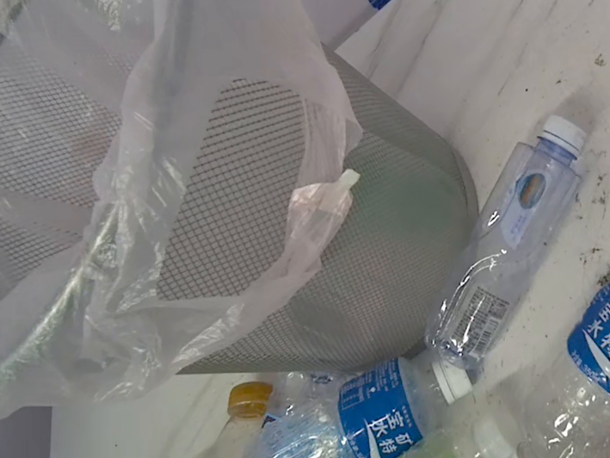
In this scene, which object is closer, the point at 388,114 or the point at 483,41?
the point at 388,114

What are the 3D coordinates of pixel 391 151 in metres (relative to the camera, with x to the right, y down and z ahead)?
(0.059, -0.049, 0.396)

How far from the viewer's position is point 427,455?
1.291ft

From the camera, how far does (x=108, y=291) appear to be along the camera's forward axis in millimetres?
264

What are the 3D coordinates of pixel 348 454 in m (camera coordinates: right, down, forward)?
(0.034, 0.148, 0.429)

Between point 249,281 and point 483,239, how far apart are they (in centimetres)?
17.1

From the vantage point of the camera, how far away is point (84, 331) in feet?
0.931

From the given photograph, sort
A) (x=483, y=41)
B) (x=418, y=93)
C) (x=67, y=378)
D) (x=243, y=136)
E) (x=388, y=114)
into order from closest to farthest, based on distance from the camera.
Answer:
(x=243, y=136) < (x=67, y=378) < (x=388, y=114) < (x=483, y=41) < (x=418, y=93)

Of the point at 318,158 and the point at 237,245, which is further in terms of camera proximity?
the point at 318,158

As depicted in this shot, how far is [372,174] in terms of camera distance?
373 millimetres

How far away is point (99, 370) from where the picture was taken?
0.306 meters

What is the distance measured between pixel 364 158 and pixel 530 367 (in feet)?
0.618

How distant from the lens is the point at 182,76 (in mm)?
258

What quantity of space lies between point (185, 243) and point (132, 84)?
0.063 metres

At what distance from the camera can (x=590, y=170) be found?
39.6 centimetres

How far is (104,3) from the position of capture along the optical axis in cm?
44.4

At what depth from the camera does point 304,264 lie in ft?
1.074

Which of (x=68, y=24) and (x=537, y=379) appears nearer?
(x=537, y=379)

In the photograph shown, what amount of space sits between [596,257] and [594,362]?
101 mm

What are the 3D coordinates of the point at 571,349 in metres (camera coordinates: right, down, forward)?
(0.156, 0.069, 0.321)

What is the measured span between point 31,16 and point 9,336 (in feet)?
0.781

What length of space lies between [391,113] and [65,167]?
0.241m

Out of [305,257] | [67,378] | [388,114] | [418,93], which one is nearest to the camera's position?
[67,378]
